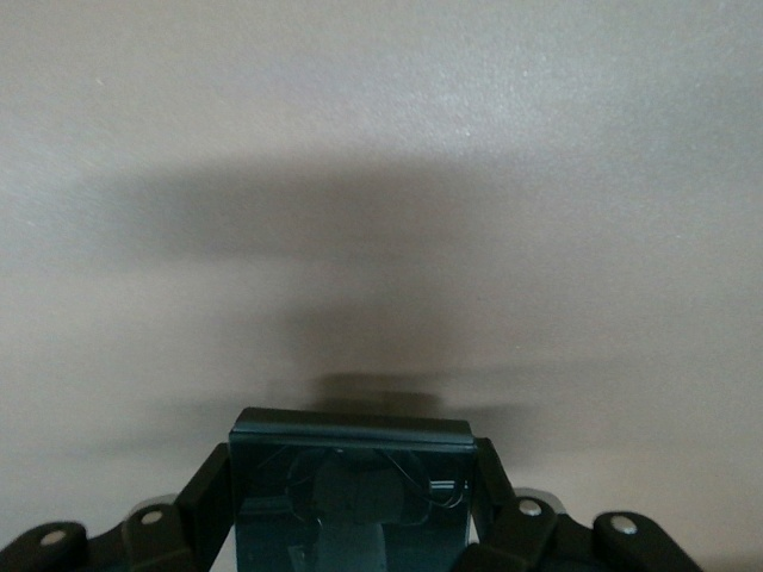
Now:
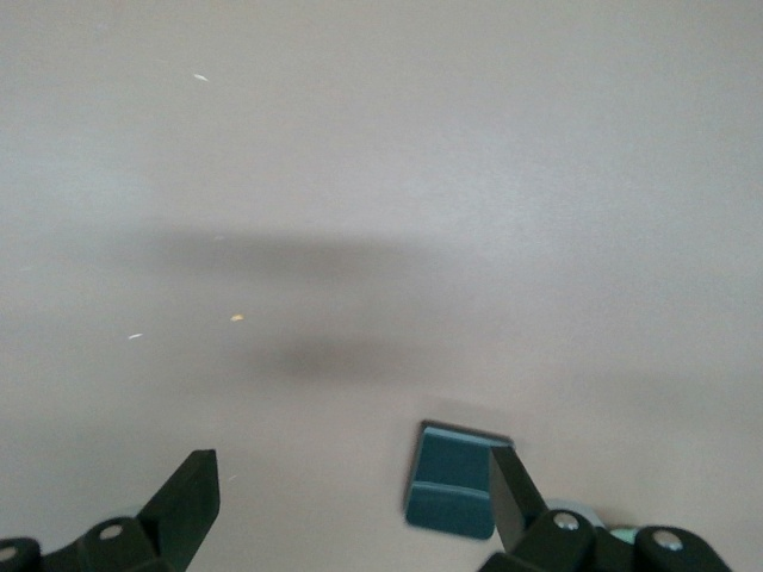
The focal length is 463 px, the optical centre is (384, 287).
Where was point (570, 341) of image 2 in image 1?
[647, 230]
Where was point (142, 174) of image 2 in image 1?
out of view
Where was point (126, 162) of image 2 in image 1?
out of view
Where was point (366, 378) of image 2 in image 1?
[221, 397]
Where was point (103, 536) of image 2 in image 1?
on the gripper
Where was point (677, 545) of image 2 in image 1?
on the gripper
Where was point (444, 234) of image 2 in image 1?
[294, 34]
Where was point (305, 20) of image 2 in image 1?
out of view
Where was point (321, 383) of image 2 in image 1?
[137, 423]
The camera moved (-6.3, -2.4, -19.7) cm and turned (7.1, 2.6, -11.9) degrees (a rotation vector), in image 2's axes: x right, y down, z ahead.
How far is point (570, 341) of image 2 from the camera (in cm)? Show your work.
Match in image 1: (647, 230)
Lens distortion: small
With the camera's turn undone = (647, 230) rotated by (-7.1, -2.6, 11.9) degrees = (620, 340)
Disparity in x = 620 - 570 = 50 px
Pixels from centre = 620 - 384 = 236 px
Depth = (focal length * move right - pixels from centre * move ahead) / disparity = (463 * (-6.3) - 236 * (-19.7)) / 50 = (-2916.9 - (-4649.2)) / 50 = 1732.3 / 50 = 34.6 cm
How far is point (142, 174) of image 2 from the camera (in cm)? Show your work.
Match in image 1: out of view, so can't triangulate
Estimated depth ≈ 34.4 cm
